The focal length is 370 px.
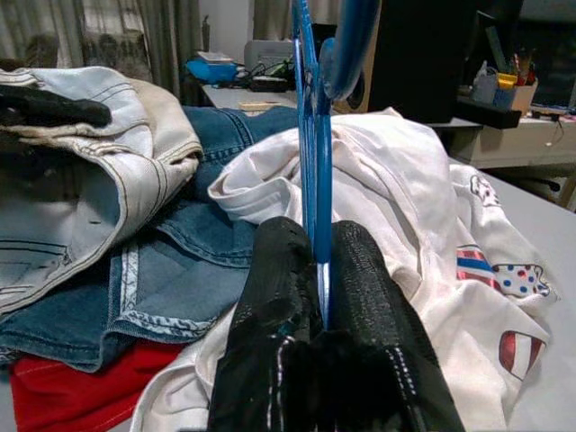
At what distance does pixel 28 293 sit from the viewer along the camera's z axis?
0.212 metres

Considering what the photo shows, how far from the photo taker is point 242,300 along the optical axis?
2.62 inches

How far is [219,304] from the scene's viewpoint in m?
0.202

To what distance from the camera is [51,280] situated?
217 millimetres

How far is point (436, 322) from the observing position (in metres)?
0.205

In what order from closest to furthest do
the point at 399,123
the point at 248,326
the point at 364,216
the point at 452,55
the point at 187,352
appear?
the point at 248,326 → the point at 187,352 → the point at 364,216 → the point at 399,123 → the point at 452,55

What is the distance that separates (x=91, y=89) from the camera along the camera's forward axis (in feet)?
0.972

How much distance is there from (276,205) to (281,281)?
170mm

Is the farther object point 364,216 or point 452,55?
point 452,55

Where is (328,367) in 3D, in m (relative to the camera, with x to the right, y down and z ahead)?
(0.006, 0.025, 0.059)

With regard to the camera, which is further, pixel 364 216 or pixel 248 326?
pixel 364 216

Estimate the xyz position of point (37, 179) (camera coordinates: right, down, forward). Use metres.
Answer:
(-0.183, -0.025, 0.261)

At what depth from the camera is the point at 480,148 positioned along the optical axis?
0.998 metres

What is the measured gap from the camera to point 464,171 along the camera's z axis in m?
0.304

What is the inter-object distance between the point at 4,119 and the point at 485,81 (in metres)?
1.105

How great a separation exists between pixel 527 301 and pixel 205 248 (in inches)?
8.61

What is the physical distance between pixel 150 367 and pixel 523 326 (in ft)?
0.741

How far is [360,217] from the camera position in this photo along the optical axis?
0.235 metres

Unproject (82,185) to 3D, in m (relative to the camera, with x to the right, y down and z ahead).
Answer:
(-0.155, -0.021, 0.270)

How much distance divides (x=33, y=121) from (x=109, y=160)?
0.075 m

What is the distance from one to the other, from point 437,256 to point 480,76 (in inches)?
38.43

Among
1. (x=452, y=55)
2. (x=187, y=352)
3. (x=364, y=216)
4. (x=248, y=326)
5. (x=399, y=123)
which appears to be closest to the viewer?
(x=248, y=326)

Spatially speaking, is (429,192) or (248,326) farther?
(429,192)
